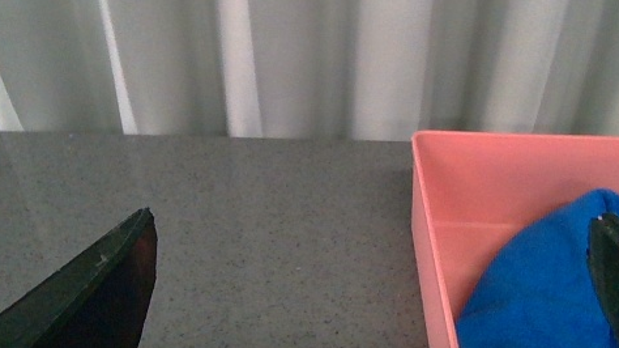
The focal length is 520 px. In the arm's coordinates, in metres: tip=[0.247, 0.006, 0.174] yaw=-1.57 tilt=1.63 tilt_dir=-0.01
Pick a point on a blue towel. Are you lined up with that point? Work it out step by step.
Blue towel: pixel (541, 314)
Going straight down, the gripper lands: below the image
Error right in the image ≈ 0.147 m
Error up in the image ≈ 0.185 m
Image right, in the arm's axes = (cos(yaw), sin(yaw)) = (cos(-1.57), sin(-1.57)) = (0.001, -1.000)
Image up, in the arm's axes = (-sin(yaw), cos(yaw)) = (1.000, 0.001)
Move = error right × image right + error up × image up = 0.147 × (0.001, -1.000) + 0.185 × (1.000, 0.001) = (0.185, -0.147) m
Goal = tip + move = (0.247, 0.006) + (0.185, -0.147) = (0.432, -0.141) m
Length of the move = √(0.185² + (-0.147)²) = 0.236 m
Lined up (within 0.02 m)? 0.236 ≥ 0.02, so no
